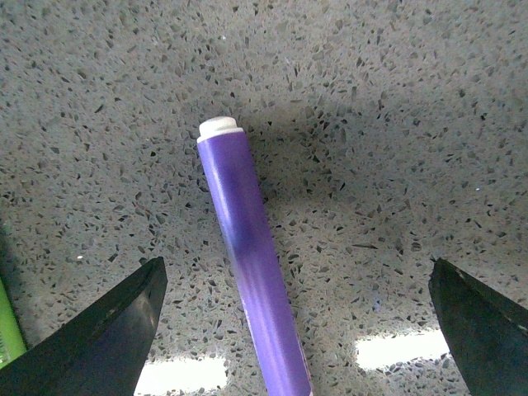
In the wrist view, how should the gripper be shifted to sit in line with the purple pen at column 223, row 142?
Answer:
0.021 m to the left, 0.036 m up
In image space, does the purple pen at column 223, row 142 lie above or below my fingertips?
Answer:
above
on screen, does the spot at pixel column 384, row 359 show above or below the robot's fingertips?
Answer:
below
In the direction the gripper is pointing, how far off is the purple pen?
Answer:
0.016 m
